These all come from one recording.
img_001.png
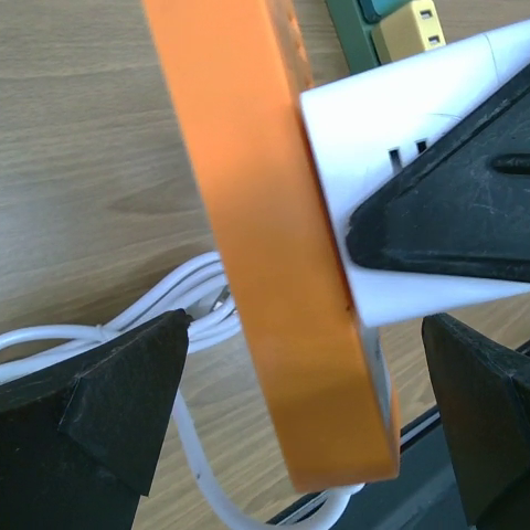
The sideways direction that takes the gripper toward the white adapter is right.
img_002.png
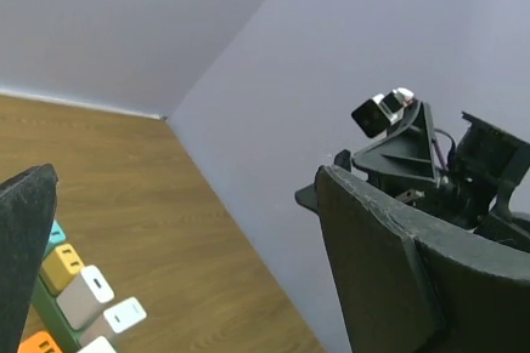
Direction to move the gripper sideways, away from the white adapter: right.
